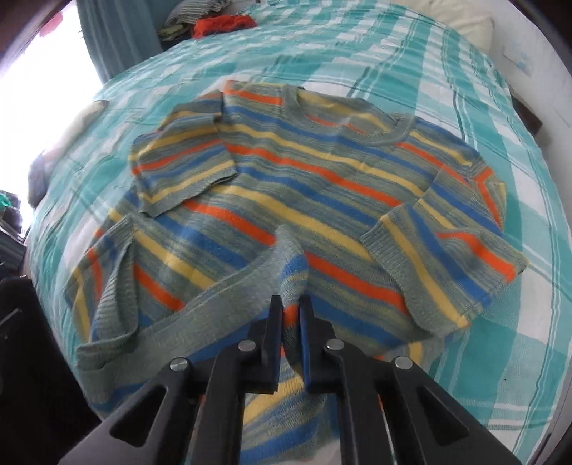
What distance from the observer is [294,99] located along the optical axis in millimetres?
221

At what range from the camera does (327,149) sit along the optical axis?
19.6cm

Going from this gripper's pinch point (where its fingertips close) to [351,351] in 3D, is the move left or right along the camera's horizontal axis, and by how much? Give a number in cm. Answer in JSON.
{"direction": "right", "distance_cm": 2.3}

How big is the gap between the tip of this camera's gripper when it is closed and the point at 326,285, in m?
0.030

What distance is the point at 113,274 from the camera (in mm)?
143

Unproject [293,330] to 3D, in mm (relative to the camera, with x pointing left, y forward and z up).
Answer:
(-3, 102, -42)

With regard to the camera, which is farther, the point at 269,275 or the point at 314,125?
the point at 314,125

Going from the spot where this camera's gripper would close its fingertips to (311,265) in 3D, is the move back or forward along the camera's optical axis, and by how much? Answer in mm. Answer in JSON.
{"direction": "forward", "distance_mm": 21}

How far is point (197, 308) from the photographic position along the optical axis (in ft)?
0.461

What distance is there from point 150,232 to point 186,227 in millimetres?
41

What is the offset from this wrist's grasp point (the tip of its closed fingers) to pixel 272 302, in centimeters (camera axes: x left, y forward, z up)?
(0.9, -1.8, 0.6)

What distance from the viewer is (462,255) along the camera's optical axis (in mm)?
132

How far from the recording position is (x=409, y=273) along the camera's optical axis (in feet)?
0.461

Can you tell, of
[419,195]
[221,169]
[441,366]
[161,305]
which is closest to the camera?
[441,366]

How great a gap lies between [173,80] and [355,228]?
53.4cm

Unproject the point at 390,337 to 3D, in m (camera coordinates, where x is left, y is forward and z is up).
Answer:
(-0.069, 0.126, -0.063)

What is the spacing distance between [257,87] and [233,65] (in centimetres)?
20.1

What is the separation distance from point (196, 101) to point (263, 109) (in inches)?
4.30

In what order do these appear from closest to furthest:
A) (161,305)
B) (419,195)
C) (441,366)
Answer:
(441,366)
(161,305)
(419,195)

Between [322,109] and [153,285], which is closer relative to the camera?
[153,285]

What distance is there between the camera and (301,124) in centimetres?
21.6

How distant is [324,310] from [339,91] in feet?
0.946

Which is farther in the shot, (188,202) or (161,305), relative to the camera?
(188,202)

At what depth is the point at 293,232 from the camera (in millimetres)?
161

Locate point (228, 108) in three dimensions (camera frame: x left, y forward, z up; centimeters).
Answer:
(7.5, 23.0, 17.0)

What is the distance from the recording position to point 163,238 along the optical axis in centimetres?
16.9

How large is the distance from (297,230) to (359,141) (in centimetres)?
12.1
